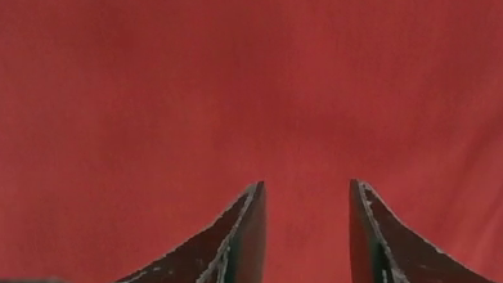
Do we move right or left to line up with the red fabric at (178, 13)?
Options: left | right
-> left
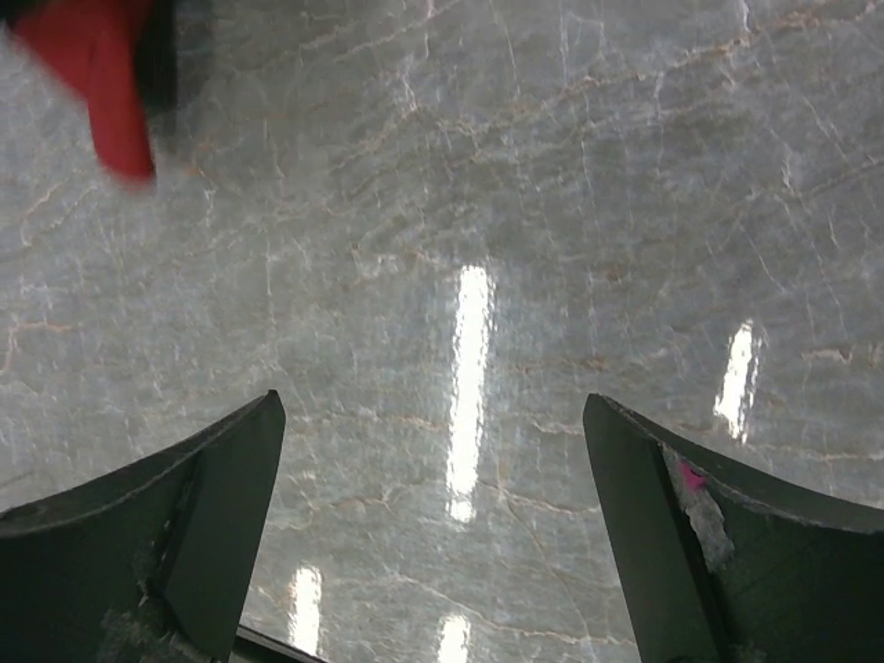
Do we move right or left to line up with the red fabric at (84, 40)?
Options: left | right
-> left
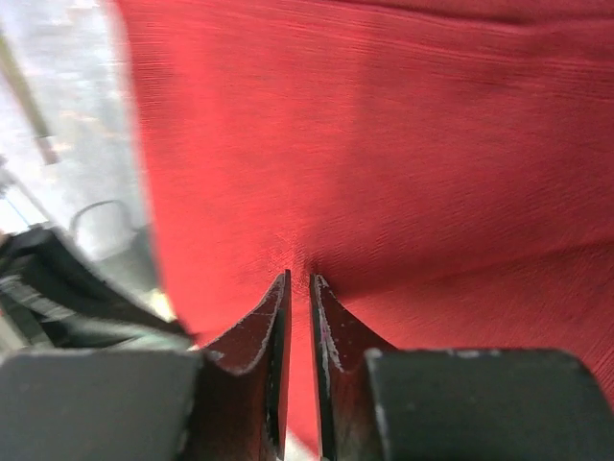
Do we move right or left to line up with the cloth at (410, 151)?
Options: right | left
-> right
